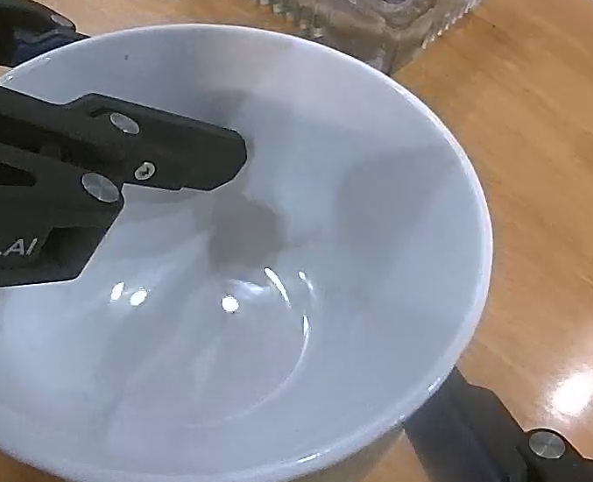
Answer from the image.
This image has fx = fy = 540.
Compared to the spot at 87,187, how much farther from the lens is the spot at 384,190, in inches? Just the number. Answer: 1.8
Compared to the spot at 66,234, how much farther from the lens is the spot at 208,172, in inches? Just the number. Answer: 2.3
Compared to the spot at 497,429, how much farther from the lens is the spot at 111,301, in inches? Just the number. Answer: 1.7
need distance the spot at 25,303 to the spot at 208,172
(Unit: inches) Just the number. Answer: 2.3
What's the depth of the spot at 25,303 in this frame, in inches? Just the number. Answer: 4.4
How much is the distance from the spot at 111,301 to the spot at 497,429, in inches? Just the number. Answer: 3.7
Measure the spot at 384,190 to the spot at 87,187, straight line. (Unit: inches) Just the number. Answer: 2.8
